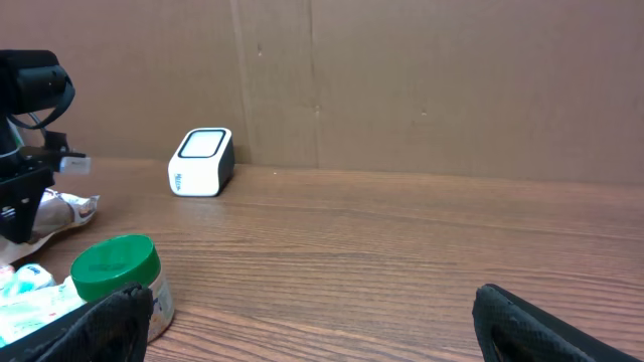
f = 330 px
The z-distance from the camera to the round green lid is 0.276 m.
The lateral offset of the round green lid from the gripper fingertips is 0.171 m to the left.
